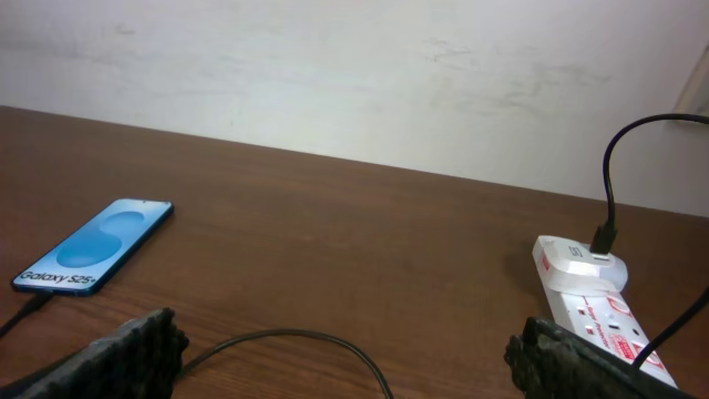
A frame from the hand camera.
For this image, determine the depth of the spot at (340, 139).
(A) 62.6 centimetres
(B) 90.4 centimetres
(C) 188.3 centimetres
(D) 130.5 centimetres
(A)

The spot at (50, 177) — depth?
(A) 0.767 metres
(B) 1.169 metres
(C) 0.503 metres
(C)

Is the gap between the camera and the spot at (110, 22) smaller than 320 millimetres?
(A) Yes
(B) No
(B)

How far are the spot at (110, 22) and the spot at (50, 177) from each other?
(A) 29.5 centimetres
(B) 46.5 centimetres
(A)

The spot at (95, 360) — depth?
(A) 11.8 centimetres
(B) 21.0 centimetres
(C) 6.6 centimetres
(C)

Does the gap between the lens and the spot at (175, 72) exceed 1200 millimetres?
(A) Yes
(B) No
(B)

